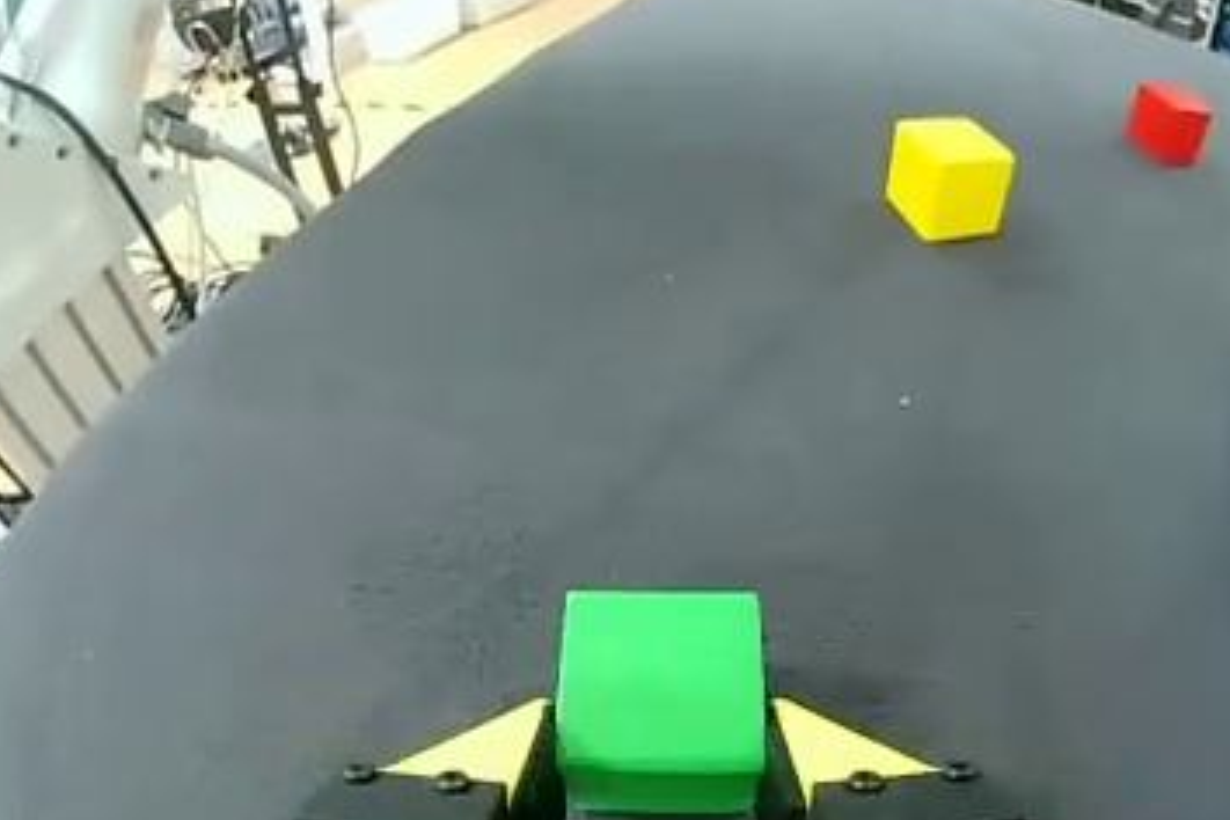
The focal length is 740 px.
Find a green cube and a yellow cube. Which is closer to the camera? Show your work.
Green cube: pixel (658, 686), depth ≈ 10.2 cm
Yellow cube: pixel (953, 165), depth ≈ 20.4 cm
Comparison: 10.2 < 20.4
Closer to the camera: green cube
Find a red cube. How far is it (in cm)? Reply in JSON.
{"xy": [1169, 123], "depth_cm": 26.5}
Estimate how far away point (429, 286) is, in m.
0.212
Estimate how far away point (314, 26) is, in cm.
227.4
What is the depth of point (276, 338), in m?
0.200
